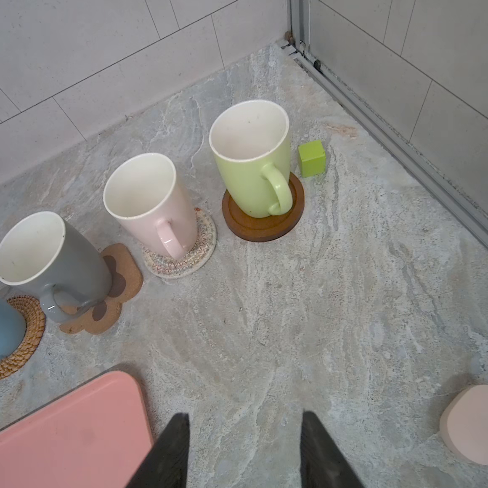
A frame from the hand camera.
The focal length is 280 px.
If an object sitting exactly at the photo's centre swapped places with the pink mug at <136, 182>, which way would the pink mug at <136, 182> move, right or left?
Right.

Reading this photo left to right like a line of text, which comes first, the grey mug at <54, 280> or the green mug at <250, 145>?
The grey mug.

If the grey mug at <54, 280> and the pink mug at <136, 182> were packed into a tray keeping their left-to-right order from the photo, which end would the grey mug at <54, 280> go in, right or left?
Left.

